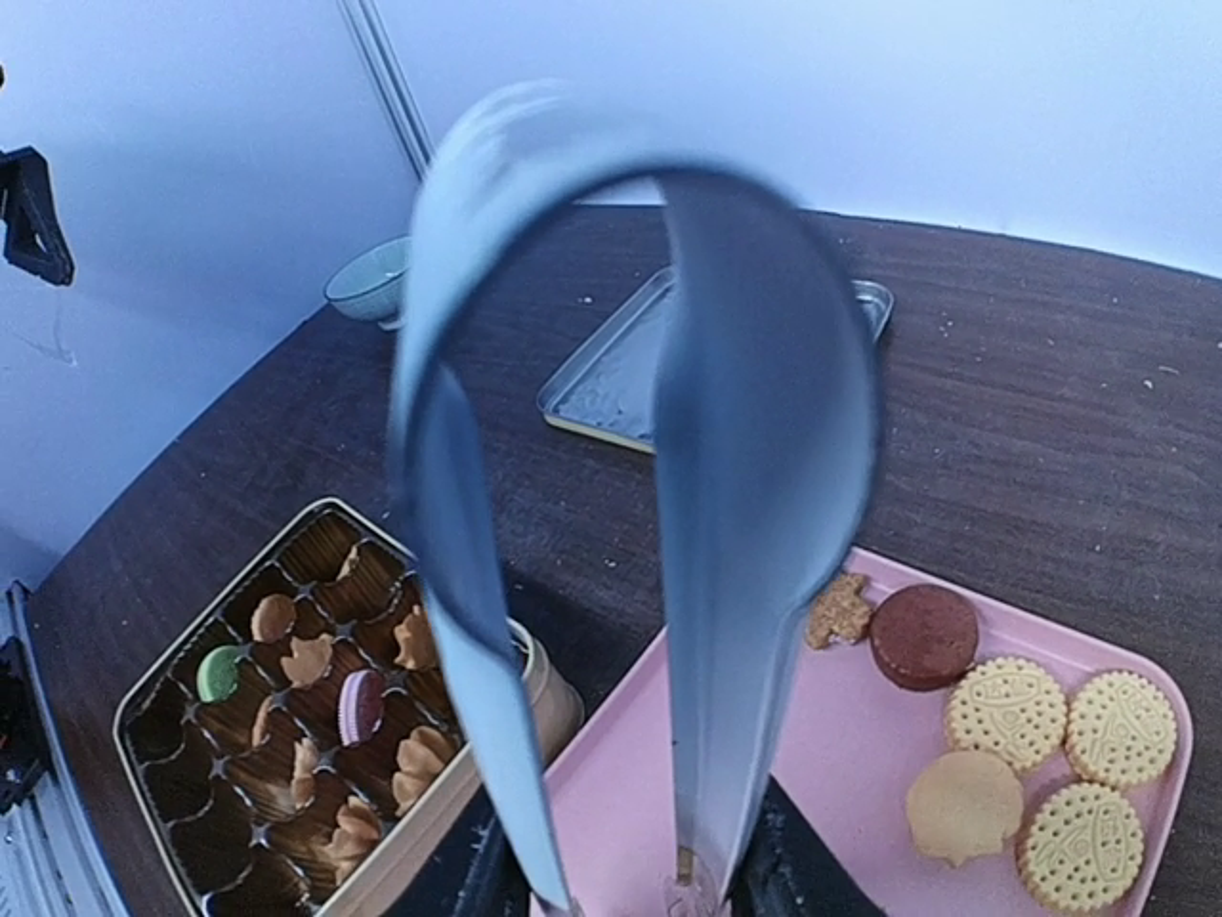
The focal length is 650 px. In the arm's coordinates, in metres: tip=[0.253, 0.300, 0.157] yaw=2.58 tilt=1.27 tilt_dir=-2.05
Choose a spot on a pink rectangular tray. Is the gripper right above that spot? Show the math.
Pink rectangular tray: pixel (860, 736)
Going straight down, the gripper lands at: (742, 911)
Error right in the picture: about 0.052 m
Error up in the picture: about 0.060 m
Picture right, in the arm's axes = (cos(yaw), sin(yaw)) = (cos(2.58), sin(2.58)) = (-0.846, 0.533)
Picture up, in the arm's axes = (-sin(yaw), cos(yaw)) = (-0.533, -0.846)
Move = error right * picture right + error up * picture up = 0.052 * (-0.846, 0.533) + 0.060 * (-0.533, -0.846) = (-0.076, -0.023) m
Goal = tip + move = (0.253, 0.300) + (-0.076, -0.023) = (0.177, 0.277) m
Length of the move = sqrt((-0.076)^2 + (-0.023)^2) = 0.079 m
Lined up (within 0.02 m)? 0.079 >= 0.02, so no
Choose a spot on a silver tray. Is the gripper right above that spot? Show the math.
Silver tray: pixel (600, 392)
Going straight down, the gripper lands at: (742, 911)
Error right in the picture: about -0.052 m
Error up in the picture: about 0.303 m
Picture right, in the arm's axes = (cos(yaw), sin(yaw)) = (cos(2.58), sin(2.58)) = (-0.846, 0.533)
Picture up, in the arm's axes = (-sin(yaw), cos(yaw)) = (-0.533, -0.846)
Move = error right * picture right + error up * picture up = -0.052 * (-0.846, 0.533) + 0.303 * (-0.533, -0.846) = (-0.118, -0.284) m
Goal = tip + move = (0.253, 0.300) + (-0.118, -0.284) = (0.135, 0.016) m
Length of the move = sqrt((-0.118)^2 + (-0.284)^2) = 0.308 m
Lined up (within 0.02 m)? 0.308 >= 0.02, so no
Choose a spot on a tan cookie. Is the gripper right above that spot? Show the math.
Tan cookie: pixel (1121, 734)
Going straight down, the gripper lands at: (742, 911)
Error right in the picture: about 0.151 m
Error up in the picture: about 0.027 m
Picture right, in the arm's axes = (cos(yaw), sin(yaw)) = (cos(2.58), sin(2.58)) = (-0.846, 0.533)
Picture up, in the arm's axes = (-sin(yaw), cos(yaw)) = (-0.533, -0.846)
Move = error right * picture right + error up * picture up = 0.151 * (-0.846, 0.533) + 0.027 * (-0.533, -0.846) = (-0.142, 0.058) m
Goal = tip + move = (0.253, 0.300) + (-0.142, 0.058) = (0.111, 0.358) m
Length of the move = sqrt((-0.142)^2 + 0.058^2) = 0.153 m
Lined up (within 0.02 m)? 0.153 >= 0.02, so no
